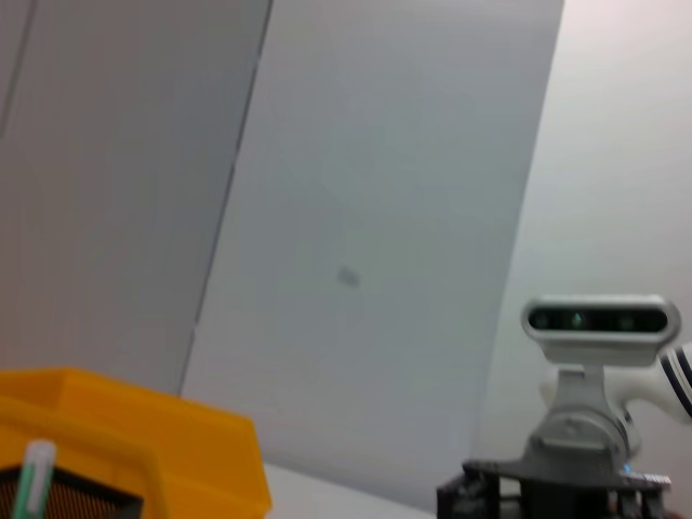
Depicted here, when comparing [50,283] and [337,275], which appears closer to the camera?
[50,283]

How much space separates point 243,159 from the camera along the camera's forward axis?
3.142ft

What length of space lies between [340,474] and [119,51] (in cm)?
57.9

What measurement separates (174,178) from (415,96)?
1.148 feet

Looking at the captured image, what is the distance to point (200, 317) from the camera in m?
0.94

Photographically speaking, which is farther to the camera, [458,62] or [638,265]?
[638,265]

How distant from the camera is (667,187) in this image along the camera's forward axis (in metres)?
1.09

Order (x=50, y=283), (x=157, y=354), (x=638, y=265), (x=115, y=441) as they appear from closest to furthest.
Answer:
(x=115, y=441) < (x=50, y=283) < (x=157, y=354) < (x=638, y=265)

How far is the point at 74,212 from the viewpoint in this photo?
648 millimetres

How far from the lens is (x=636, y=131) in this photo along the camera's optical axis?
1.08 m

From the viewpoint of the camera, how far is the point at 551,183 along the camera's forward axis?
115.6 centimetres

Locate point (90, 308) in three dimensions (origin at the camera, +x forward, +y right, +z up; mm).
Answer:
(701, -263, -49)

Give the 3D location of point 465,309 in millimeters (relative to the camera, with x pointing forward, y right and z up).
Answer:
(872, 168, -63)

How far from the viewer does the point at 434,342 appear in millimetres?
875

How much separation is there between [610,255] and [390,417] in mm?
499

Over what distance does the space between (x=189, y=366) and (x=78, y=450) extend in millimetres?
518

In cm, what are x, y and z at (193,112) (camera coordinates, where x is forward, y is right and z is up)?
(82.2, -18.1, 18.6)

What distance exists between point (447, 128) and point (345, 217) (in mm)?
185

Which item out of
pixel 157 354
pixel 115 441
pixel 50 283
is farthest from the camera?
pixel 157 354

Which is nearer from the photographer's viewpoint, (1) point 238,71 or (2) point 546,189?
(1) point 238,71

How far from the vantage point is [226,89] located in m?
0.89

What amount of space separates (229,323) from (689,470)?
1132 millimetres

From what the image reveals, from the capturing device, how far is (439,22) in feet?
3.02
